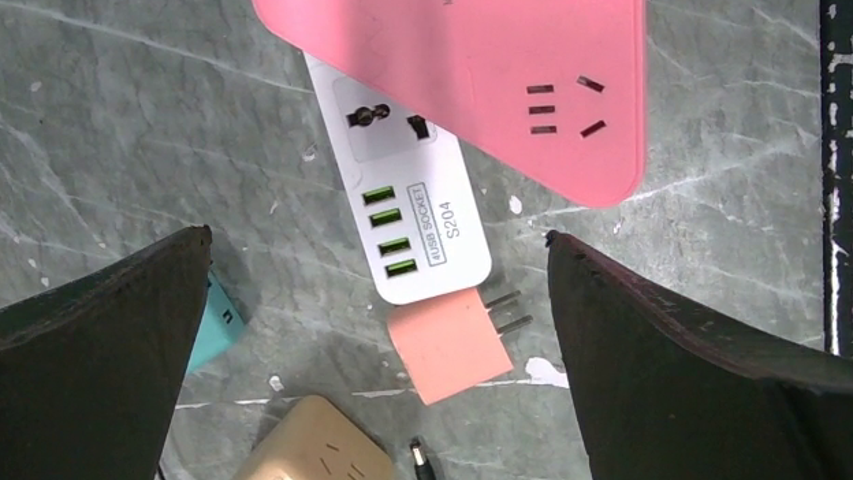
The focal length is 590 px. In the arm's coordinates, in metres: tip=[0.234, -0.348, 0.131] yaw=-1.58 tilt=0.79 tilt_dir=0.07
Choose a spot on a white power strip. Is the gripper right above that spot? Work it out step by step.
White power strip: pixel (399, 155)
Going straight down, the gripper lands at: (402, 194)
Offset right in the picture: about -0.001 m
Offset up in the picture: about 0.016 m
Picture right, in the arm's axes = (cos(yaw), sin(yaw)) = (cos(-1.58), sin(-1.58)) = (-0.009, -1.000)
Picture up, in the arm's axes = (-sin(yaw), cos(yaw)) = (1.000, -0.009)
Move = offset right * picture right + offset up * picture up = -0.001 * (-0.009, -1.000) + 0.016 * (1.000, -0.009) = (0.016, 0.001) m
New position = tip + move = (0.234, -0.348) + (0.016, 0.001) = (0.250, -0.347) m
Distance to move = sqrt(0.016^2 + 0.001^2) = 0.016 m
Lined up (within 0.02 m)? 0.016 < 0.02, so yes
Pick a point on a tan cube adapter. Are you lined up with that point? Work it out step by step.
Tan cube adapter: pixel (315, 458)
Going straight down, the gripper lands at: (402, 194)
Offset right in the picture: about -0.034 m
Offset up in the picture: about -0.107 m
Picture right, in the arm's axes = (cos(yaw), sin(yaw)) = (cos(-1.58), sin(-1.58)) = (-0.009, -1.000)
Picture up, in the arm's axes = (-sin(yaw), cos(yaw)) = (1.000, -0.009)
Move = offset right * picture right + offset up * picture up = -0.034 * (-0.009, -1.000) + (-0.107) * (1.000, -0.009) = (-0.107, 0.035) m
New position = tip + move = (0.234, -0.348) + (-0.107, 0.035) = (0.127, -0.313) m
Distance to move = sqrt((-0.107)^2 + 0.035^2) = 0.113 m
Lined up (within 0.02 m)? 0.113 >= 0.02, so no
